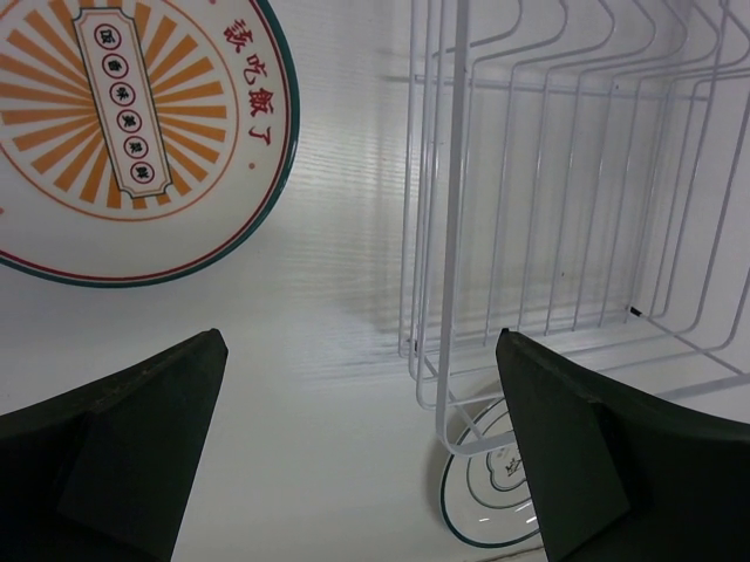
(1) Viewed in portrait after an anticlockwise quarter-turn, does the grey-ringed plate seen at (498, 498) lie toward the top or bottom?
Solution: Top.
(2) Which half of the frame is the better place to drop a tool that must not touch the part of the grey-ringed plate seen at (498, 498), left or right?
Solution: Left.
